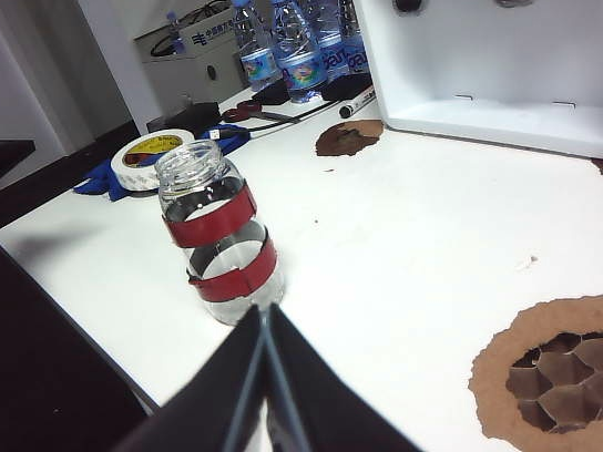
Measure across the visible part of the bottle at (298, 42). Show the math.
Physical size ≈ 6.3 cm
Opposite edges: (274, 52), (314, 37)
Size in pixels = √((314 - 274)² + (52 - 37)²) = 43 px
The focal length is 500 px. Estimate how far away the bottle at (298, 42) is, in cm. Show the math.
Distance from the camera = focal length · physical size / size in pixels = 500 · 6.3 / 43 = 73.3 cm
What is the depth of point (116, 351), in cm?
38.7
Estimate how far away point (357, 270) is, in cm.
37.2
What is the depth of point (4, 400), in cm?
171.8
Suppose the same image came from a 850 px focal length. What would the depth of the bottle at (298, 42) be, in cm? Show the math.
Distance from the camera = focal length · physical size / size in pixels = 850 · 6.3 / 43 = 124.5 cm
